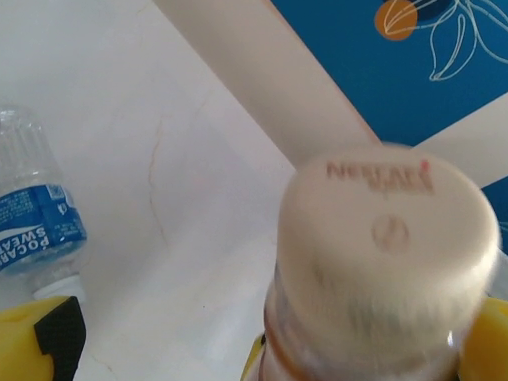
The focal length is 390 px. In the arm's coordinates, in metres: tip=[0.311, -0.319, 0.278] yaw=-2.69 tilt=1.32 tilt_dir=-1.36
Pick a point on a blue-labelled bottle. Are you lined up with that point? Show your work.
Blue-labelled bottle: at (29, 220)
Spot straight below the gripper: below the image
Offset right in the image ≈ -0.036 m
Offset up in the image ≈ 0.120 m
Image right, in the arm's axes = (cos(yaw), sin(yaw)) = (cos(-2.69), sin(-2.69)) = (-0.900, -0.436)
Image up, in the arm's axes = (-sin(yaw), cos(yaw)) = (0.436, -0.900)
Move = offset right × image right + offset up × image up = -0.036 × (-0.900, -0.436) + 0.120 × (0.436, -0.900) = (0.085, -0.092) m
Goal = tip + move = (0.311, -0.319) + (0.085, -0.092) = (0.396, -0.411) m
Length of the move = √(0.085² + (-0.092)²) = 0.125 m
Lined up (within 0.02 m)? 0.125 ≥ 0.02, so no
